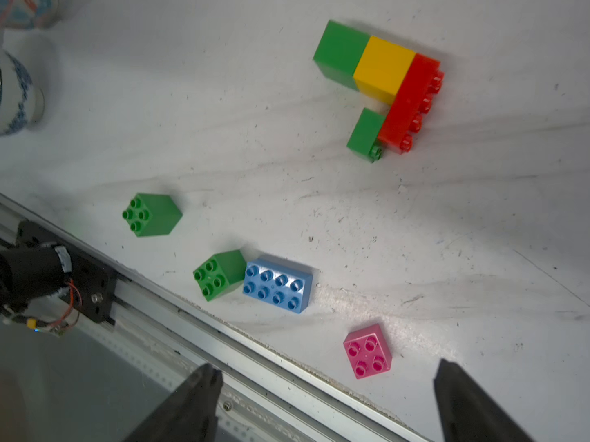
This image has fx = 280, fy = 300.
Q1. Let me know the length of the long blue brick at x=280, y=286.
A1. around 65 millimeters

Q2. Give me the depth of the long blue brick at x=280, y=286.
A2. around 253 millimeters

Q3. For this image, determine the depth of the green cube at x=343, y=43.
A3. around 222 millimeters

